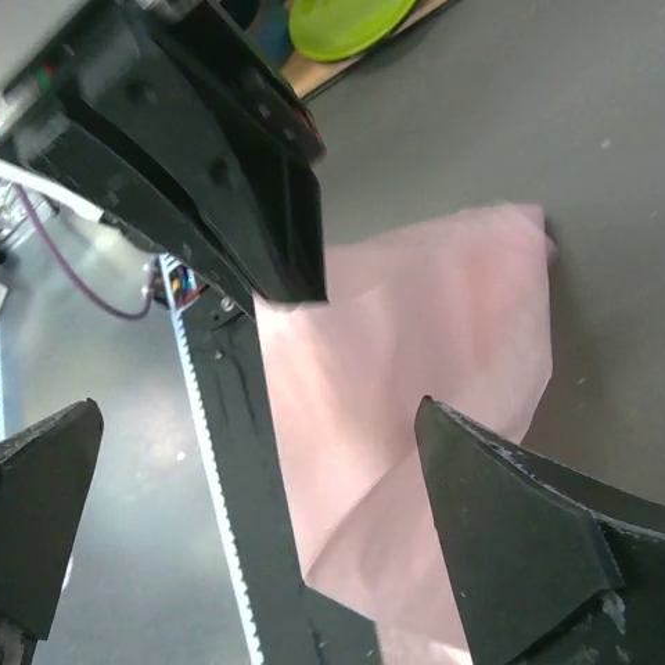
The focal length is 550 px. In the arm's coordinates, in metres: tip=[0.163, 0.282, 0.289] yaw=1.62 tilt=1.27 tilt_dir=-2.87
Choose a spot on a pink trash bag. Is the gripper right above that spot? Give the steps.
Pink trash bag: at (349, 464)
Going straight down, the gripper lands at: (314, 425)
Gap right in the picture ≈ 0.006 m
Gap up in the picture ≈ -0.012 m
Picture right, in the arm's axes = (cos(yaw), sin(yaw)) = (cos(1.62), sin(1.62)) = (-0.049, 0.999)
Picture up, in the arm's axes = (-sin(yaw), cos(yaw)) = (-0.999, -0.049)
Move = gap right * picture right + gap up * picture up = 0.006 * (-0.049, 0.999) + (-0.012) * (-0.999, -0.049) = (0.012, 0.007) m
Target = tip + move = (0.163, 0.282) + (0.012, 0.007) = (0.175, 0.289) m
Distance to move = sqrt(0.012^2 + 0.007^2) = 0.014 m
Lined up (within 0.02 m)? 0.014 < 0.02, so yes
